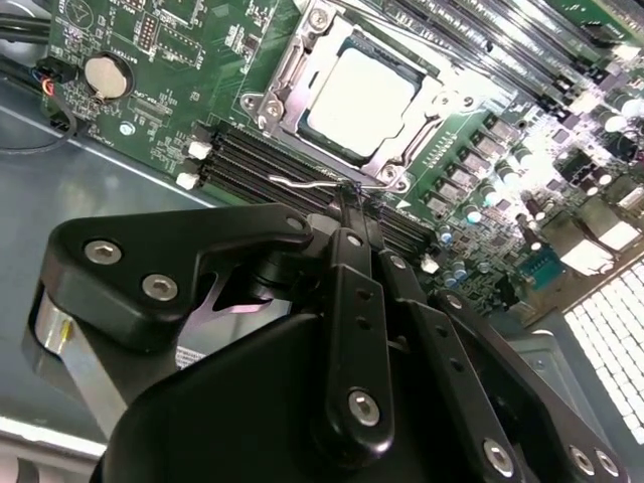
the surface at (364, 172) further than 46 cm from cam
no
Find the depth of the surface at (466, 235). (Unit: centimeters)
24.6 cm from the camera.
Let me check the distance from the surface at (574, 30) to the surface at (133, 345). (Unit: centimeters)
My estimate is 20.9 cm.
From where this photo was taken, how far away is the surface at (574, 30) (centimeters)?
Depth: 17.3 cm.
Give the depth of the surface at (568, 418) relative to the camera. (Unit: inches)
Depth: 3.4 in.
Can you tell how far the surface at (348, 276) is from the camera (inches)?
Its depth is about 3.8 in.
